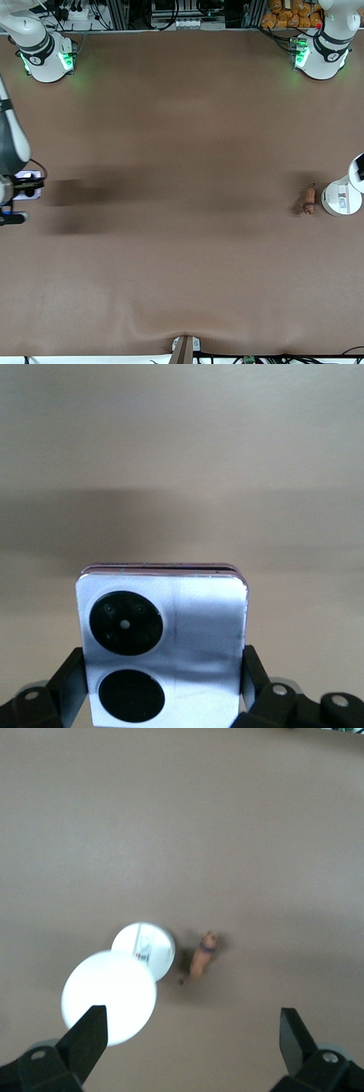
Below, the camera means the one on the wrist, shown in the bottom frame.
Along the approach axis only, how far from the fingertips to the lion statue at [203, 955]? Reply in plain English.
The along-axis distance from the fingertips to the lion statue at [203, 955] works out to 0.361 m.
